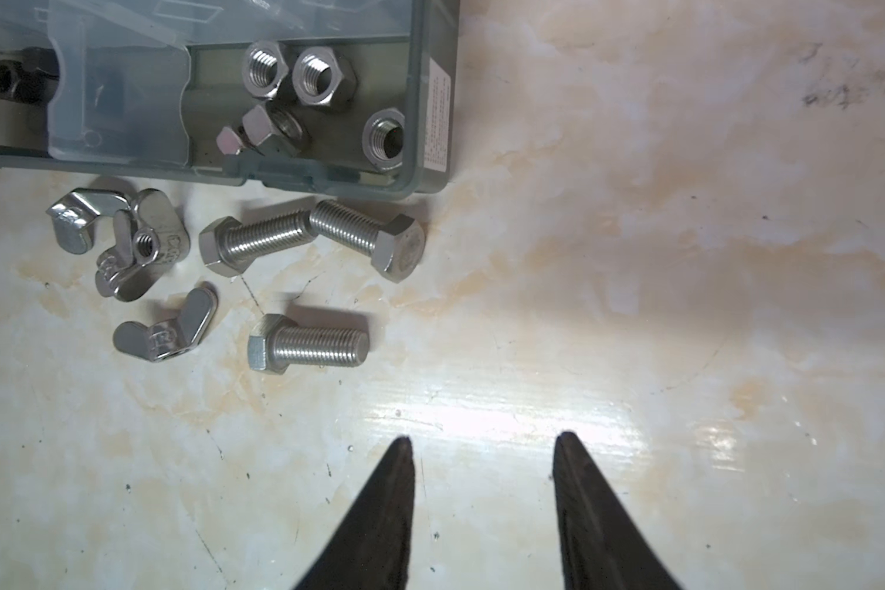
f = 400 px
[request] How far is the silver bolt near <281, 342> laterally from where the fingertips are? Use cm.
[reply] Left by 9.6 centimetres.
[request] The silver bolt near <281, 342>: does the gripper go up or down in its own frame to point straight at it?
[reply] Down.
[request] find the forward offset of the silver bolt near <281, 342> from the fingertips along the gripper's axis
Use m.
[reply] 0.079 metres.
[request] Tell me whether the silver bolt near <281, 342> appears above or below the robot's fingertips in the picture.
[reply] Above.
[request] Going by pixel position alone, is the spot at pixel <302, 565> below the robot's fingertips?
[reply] Yes.
